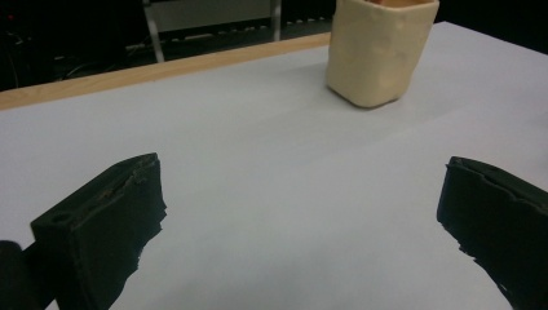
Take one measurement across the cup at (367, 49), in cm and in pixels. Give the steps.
Real size ≈ 9.8 cm
Edges: (330, 44), (419, 56)
Size in the image = sqrt((419 - 330)^2 + (56 - 44)^2) = 90 px
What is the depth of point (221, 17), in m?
1.643
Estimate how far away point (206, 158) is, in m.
0.262
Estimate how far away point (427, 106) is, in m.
0.341
